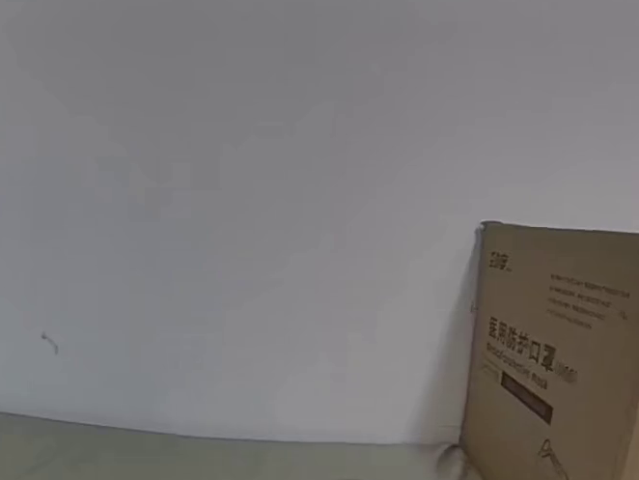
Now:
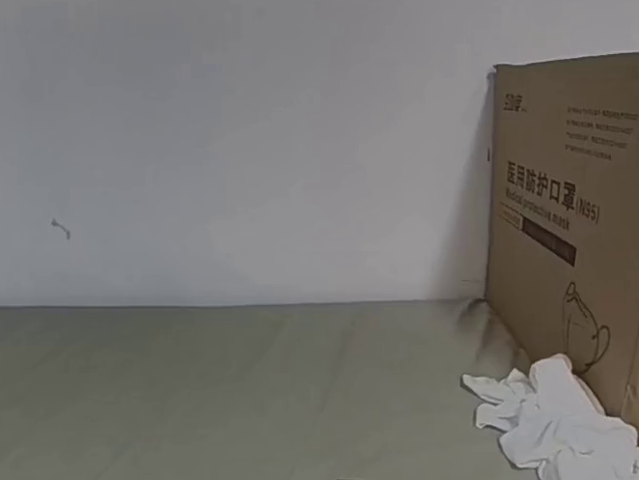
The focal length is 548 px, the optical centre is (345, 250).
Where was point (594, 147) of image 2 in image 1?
[574, 315]
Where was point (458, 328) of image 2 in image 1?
[434, 473]
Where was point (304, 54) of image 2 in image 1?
[303, 201]
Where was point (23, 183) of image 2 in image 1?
[18, 292]
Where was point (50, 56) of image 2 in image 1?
[58, 172]
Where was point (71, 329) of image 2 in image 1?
[54, 444]
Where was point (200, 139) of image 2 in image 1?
[196, 273]
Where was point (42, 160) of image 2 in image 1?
[40, 272]
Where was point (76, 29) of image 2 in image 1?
[86, 149]
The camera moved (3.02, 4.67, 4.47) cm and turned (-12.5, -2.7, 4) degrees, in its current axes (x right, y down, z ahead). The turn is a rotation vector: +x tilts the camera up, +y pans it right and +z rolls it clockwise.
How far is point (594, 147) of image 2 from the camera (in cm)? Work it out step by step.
Match in image 1: (574, 315)
Lens distortion: too large to triangulate
Estimated depth ≈ 68.6 cm
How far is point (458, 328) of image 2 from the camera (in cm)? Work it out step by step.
Match in image 1: (434, 473)
Lens distortion: too large to triangulate
Estimated depth ≈ 100.8 cm
